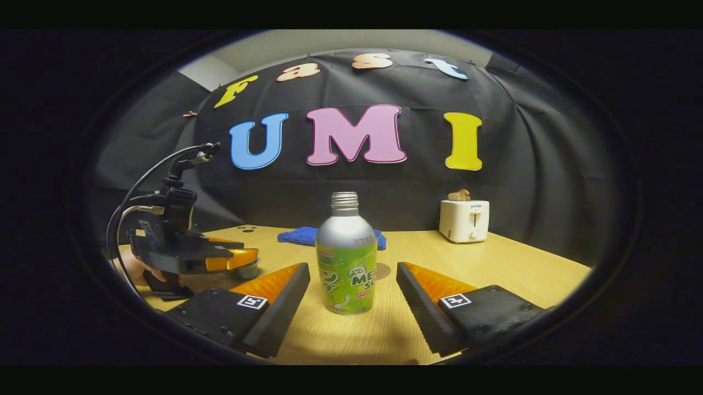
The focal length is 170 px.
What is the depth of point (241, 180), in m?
0.667
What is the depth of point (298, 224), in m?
0.718
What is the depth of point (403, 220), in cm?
66.4
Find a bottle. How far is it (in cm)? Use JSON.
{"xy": [347, 257], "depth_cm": 16.4}
